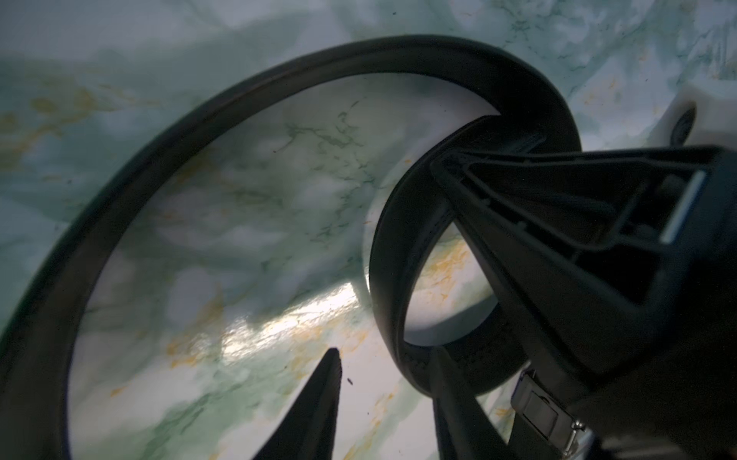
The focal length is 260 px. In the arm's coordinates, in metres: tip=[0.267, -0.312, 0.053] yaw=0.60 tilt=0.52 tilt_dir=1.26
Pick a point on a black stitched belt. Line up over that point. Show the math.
Black stitched belt: pixel (90, 243)
Going straight down, the gripper lands at: (349, 311)
Error right in the image ≈ -0.088 m
Error up in the image ≈ 0.043 m
Image right, in the arm's axes = (cos(yaw), sin(yaw)) = (cos(0.60), sin(0.60)) = (0.825, 0.565)
Image up, in the arm's axes = (-sin(yaw), cos(yaw)) = (-0.565, 0.825)
Move = error right * image right + error up * image up = -0.088 * (0.825, 0.565) + 0.043 * (-0.565, 0.825) = (-0.097, -0.014) m
Goal = tip + move = (0.267, -0.312) + (-0.097, -0.014) = (0.170, -0.326) m
Length of the move = sqrt((-0.097)^2 + (-0.014)^2) = 0.098 m
Lined up already (within 0.02 m)? 0.098 >= 0.02, so no
